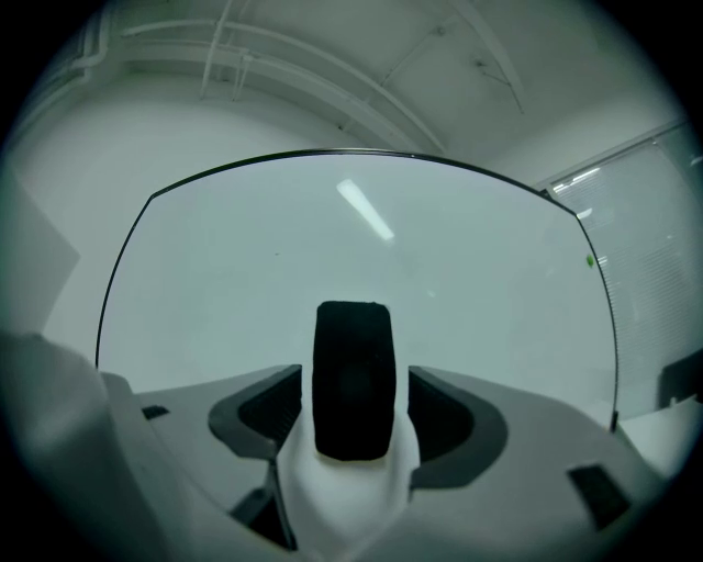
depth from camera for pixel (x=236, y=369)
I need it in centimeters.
~12.3cm
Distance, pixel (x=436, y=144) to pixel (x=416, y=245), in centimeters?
~224.7cm
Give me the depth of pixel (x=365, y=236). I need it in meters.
~0.173m
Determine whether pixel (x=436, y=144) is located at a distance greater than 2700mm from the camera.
Nope
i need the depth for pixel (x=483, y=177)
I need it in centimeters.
~23.1cm
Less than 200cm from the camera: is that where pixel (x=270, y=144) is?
Yep
